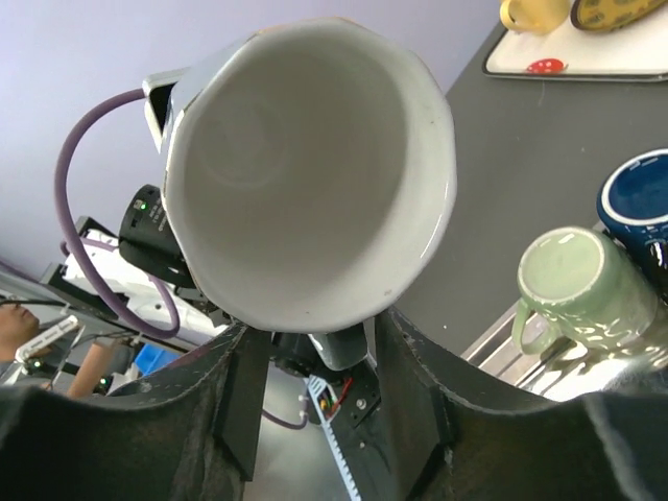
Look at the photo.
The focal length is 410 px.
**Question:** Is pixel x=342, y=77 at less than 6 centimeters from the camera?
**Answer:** no

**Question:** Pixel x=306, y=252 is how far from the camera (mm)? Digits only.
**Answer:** 145

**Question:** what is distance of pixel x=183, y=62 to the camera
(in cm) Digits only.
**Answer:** 66.1

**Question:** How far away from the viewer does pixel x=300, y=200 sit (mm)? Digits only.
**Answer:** 155

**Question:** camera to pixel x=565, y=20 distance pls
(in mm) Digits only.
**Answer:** 603

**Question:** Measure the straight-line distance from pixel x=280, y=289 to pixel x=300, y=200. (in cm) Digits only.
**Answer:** 4.2

